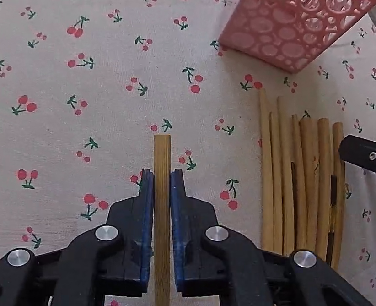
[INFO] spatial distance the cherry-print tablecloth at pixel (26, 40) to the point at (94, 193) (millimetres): 114
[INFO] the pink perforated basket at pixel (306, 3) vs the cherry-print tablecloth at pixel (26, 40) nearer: pink perforated basket
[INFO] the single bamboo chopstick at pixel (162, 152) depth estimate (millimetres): 125
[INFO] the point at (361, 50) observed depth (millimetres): 230
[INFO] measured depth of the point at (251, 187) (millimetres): 176
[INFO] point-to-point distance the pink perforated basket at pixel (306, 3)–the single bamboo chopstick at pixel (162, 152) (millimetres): 110
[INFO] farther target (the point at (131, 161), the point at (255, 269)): point at (131, 161)
